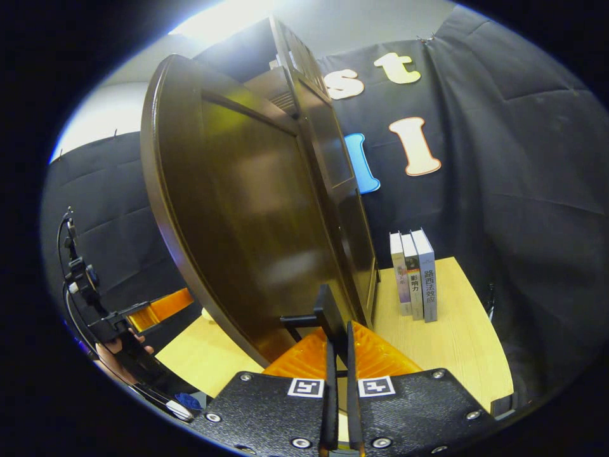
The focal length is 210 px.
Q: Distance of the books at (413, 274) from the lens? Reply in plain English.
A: The z-distance from the camera to the books at (413, 274) is 393 millimetres.
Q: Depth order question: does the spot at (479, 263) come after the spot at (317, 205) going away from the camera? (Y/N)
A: Y
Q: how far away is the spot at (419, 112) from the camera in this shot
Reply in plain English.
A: The distance from the camera to the spot at (419, 112) is 676 millimetres.
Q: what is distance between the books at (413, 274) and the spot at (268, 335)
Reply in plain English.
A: From the books at (413, 274) to the spot at (268, 335) it is 393 millimetres.
